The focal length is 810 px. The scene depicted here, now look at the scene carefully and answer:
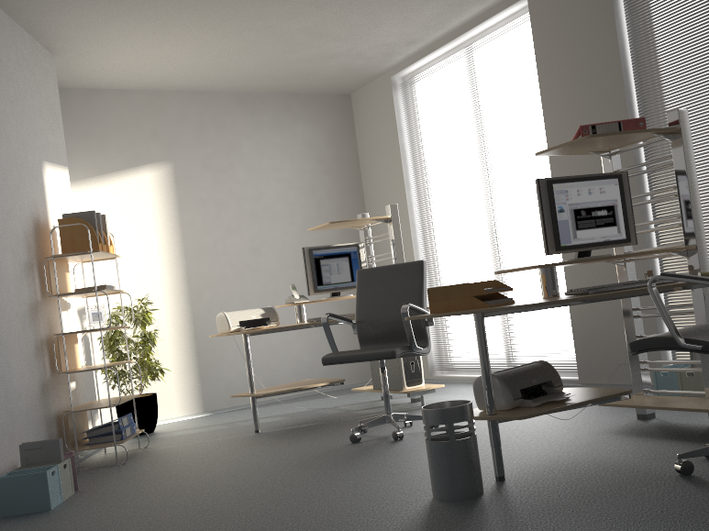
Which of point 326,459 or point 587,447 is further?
point 326,459

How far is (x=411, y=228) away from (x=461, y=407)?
15.2 ft

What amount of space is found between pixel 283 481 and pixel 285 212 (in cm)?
433

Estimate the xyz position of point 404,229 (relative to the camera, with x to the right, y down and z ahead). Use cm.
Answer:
(48, -34, 783)

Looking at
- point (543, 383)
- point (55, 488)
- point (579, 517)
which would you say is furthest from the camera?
point (55, 488)

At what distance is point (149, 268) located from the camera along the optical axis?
7.34m

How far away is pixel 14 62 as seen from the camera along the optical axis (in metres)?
5.48

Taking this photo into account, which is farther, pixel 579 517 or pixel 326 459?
pixel 326 459

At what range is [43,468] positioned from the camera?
4.25 m

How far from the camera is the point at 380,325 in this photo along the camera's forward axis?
5194mm

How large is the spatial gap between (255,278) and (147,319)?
1333 millimetres

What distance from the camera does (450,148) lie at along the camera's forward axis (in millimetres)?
7203

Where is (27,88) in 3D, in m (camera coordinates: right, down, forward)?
(-2.21, -1.20, 5.66)

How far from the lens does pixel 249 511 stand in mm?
3484

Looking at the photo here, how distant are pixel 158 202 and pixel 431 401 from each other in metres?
3.10

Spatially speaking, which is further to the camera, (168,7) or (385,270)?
(168,7)

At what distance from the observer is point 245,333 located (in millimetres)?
5727

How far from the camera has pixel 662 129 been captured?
153 inches

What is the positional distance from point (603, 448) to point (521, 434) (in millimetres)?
704

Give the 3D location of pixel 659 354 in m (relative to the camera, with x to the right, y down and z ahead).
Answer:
(2.00, 0.58, 5.23)

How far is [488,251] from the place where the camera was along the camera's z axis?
7008 millimetres

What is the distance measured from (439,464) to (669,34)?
334 centimetres

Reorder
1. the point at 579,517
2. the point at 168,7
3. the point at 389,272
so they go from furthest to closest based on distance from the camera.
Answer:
the point at 168,7, the point at 389,272, the point at 579,517
